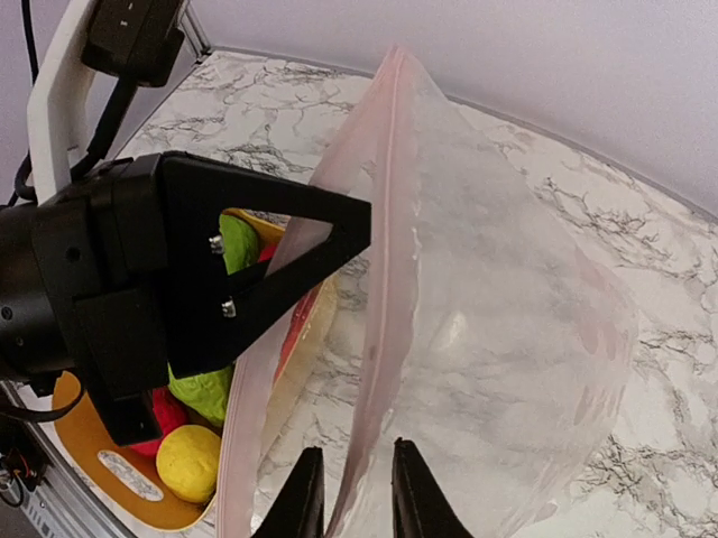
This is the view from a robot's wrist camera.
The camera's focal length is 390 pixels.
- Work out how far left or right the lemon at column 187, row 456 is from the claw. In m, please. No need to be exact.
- Left: 0.14 meters
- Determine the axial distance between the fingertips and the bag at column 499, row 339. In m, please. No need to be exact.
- Approximately 0.24 meters
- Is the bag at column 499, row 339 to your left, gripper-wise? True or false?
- False
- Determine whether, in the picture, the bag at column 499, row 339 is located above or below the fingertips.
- Above
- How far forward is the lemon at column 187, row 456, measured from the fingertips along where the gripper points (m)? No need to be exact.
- Approximately 0.13 meters
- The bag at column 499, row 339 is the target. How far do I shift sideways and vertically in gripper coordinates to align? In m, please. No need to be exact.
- Right: 0.15 meters / down: 0.14 meters
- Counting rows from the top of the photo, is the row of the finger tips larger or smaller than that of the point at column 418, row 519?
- Smaller
